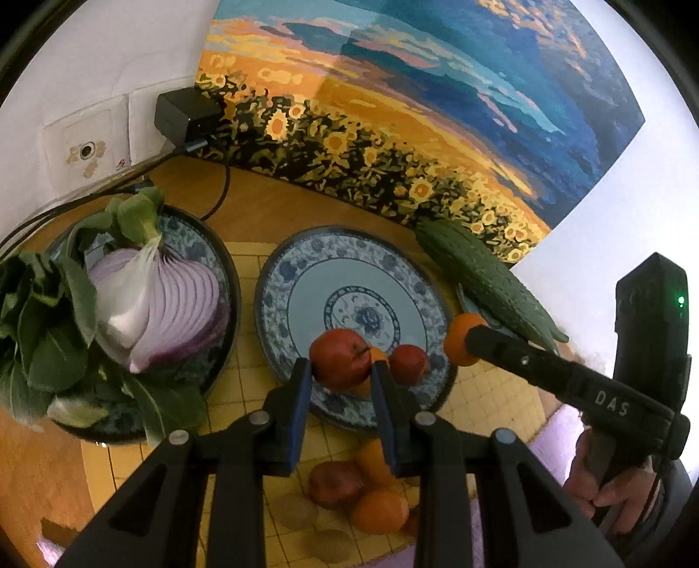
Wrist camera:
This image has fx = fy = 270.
depth of the halved red onion located at [162, 302]
a: 4.3 inches
b: 2.2 inches
c: 8.3 inches
a
So how far away from us is the smaller red fruit located at [409, 363] in this picture?
a: 7.0 inches
b: 4.6 inches
a
Can you tell how far pixel [371, 448] is from the camera?
a: 5.7 inches
b: 10.3 inches
a
What distance is the yellow grid mat located at [245, 393] from the camera at?
a: 13.4 inches
b: 1.3 inches
c: 6.1 inches
d: 2.8 inches
c
Report the depth value at the red apple located at [340, 358].
a: 4.5 inches
b: 7.8 inches
a
Check which of pixel [151, 327] and pixel [499, 307] is farther from the camera.
a: pixel [499, 307]
b: pixel [151, 327]
a
Estimate the camera's range to pixel [145, 107].
a: 6.2 inches
b: 2.0 inches
c: 3.5 inches
d: 11.1 inches
a
Depth estimate for pixel [456, 97], please.
a: 7.3 inches
b: 24.0 inches
c: 13.3 inches
a
